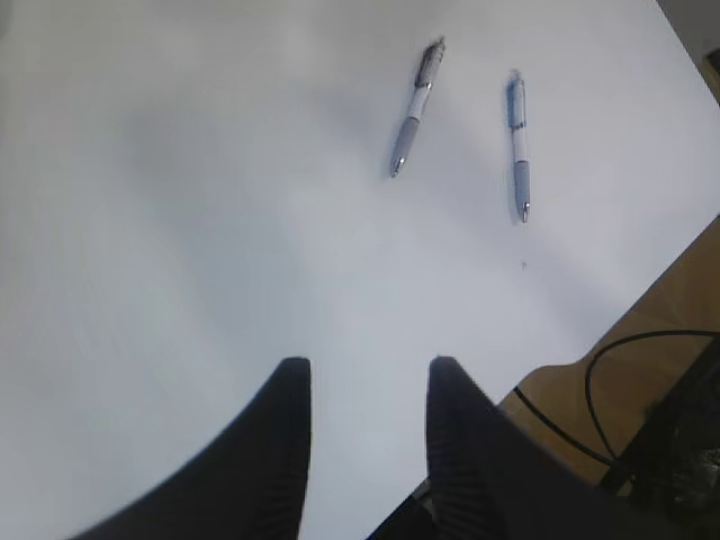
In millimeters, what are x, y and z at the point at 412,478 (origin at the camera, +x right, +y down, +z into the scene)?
(36, 159, 389)

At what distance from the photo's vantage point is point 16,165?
12.86 inches

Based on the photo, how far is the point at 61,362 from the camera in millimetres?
313

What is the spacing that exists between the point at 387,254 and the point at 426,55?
0.601 feet

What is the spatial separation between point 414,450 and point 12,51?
0.368m

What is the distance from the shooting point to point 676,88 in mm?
633

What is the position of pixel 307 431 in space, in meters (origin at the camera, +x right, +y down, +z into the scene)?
(-0.011, 0.036, 0.111)

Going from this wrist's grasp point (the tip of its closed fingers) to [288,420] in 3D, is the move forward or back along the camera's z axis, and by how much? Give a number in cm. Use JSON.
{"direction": "back", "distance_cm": 3.0}

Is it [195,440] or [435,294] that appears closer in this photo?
[195,440]

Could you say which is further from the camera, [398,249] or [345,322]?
[398,249]

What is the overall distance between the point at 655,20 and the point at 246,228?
556mm

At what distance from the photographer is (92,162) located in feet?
1.131

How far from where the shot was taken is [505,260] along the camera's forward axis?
18.41 inches

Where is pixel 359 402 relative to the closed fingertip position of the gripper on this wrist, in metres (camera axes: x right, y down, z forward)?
(-0.003, 0.073, 0.263)

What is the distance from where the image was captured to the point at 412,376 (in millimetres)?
406

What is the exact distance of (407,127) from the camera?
0.446 meters

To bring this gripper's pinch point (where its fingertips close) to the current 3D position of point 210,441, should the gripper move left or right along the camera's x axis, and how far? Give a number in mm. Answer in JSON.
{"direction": "left", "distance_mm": 93}

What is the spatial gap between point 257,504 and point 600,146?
1.840 feet

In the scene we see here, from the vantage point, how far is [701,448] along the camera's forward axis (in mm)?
481

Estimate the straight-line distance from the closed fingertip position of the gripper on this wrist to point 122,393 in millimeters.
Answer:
251

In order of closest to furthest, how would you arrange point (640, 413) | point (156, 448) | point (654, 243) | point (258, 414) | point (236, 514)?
point (236, 514) → point (258, 414) → point (156, 448) → point (654, 243) → point (640, 413)

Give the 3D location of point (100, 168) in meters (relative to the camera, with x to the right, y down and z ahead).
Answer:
(-0.161, -0.052, 0.346)

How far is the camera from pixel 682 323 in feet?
5.486

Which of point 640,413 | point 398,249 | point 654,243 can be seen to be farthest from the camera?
point 640,413

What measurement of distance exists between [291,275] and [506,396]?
20.0 centimetres

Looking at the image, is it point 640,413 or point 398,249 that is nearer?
point 398,249

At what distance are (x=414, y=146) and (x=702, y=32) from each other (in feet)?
4.241
